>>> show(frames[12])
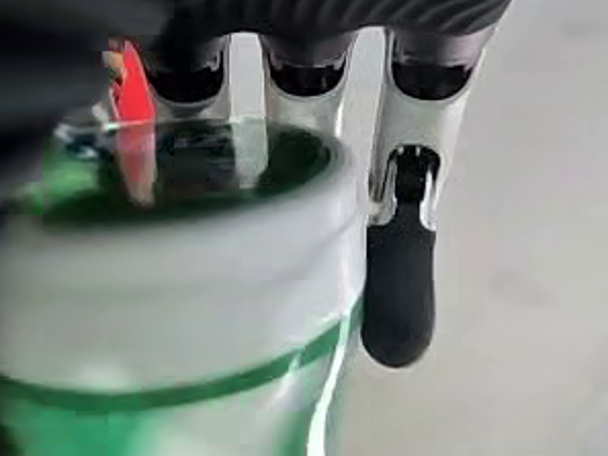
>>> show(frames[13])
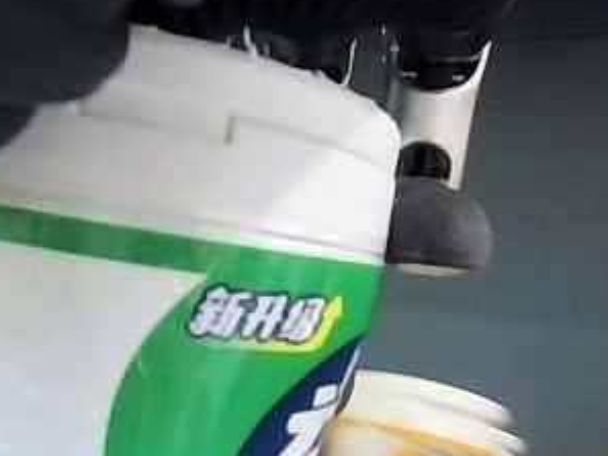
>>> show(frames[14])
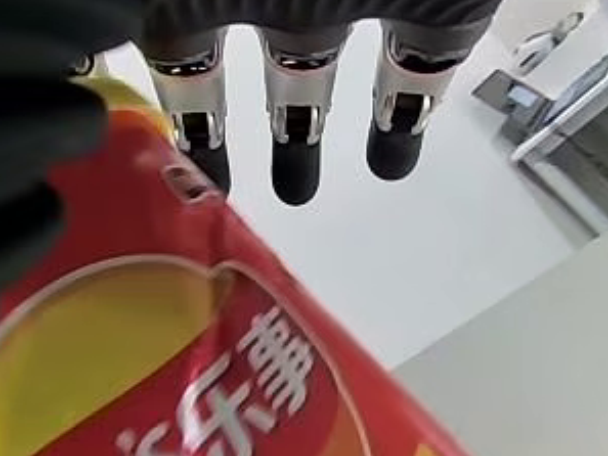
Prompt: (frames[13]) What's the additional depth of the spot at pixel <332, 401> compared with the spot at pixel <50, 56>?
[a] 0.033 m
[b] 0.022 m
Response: b

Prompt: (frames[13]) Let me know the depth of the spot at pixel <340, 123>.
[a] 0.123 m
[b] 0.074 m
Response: b

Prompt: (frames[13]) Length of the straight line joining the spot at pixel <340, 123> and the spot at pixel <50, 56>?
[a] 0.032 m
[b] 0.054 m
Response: a

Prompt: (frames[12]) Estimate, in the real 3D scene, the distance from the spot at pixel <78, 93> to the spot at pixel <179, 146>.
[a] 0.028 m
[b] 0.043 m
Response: a

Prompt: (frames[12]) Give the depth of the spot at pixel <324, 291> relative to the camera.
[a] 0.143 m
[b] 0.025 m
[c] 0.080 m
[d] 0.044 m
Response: c

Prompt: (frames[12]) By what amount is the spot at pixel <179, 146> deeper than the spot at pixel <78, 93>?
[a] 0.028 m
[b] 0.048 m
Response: a

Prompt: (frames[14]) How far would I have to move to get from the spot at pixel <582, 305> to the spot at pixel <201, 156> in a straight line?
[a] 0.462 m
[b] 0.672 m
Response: a

